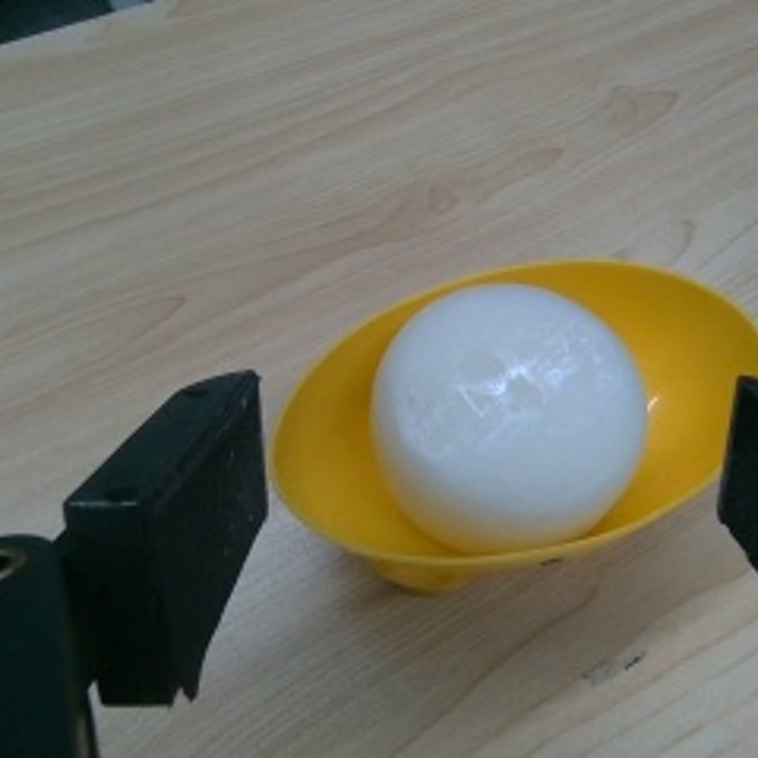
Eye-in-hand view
> To be horizontally centred in the wrist-camera photo, does the yellow bowl at pixel column 693, row 339 need to move right or left?
left
> Looking at the picture, would you say the white ball is left or right of the yellow bowl at pixel column 693, row 339?
left
> Is the white ball narrow enough to grasp if the fingers open to 99 mm? Return a boolean.
true
